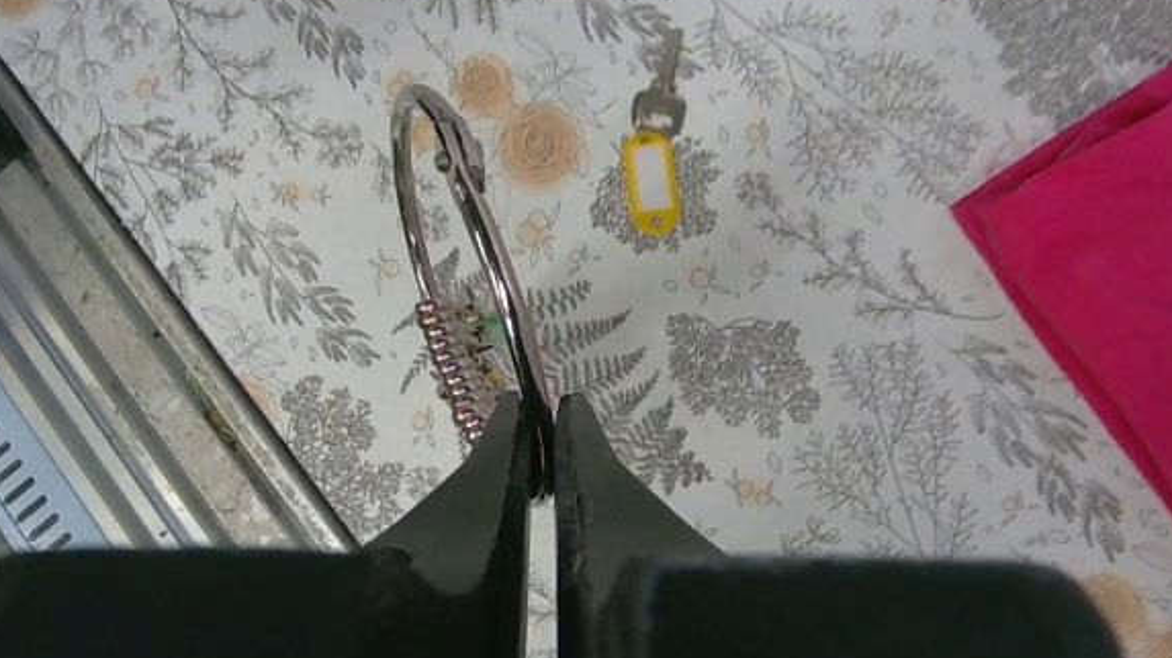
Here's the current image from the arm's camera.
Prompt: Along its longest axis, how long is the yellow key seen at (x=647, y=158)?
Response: Roughly 5.1 cm.

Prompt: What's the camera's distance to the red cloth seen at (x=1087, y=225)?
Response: Roughly 32.5 cm.

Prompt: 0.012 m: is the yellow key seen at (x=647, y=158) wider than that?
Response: Yep.

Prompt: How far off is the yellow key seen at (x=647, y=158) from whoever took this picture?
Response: Roughly 36.9 cm.

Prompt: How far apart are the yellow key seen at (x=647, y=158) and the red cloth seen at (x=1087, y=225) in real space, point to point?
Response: Roughly 18.5 cm.

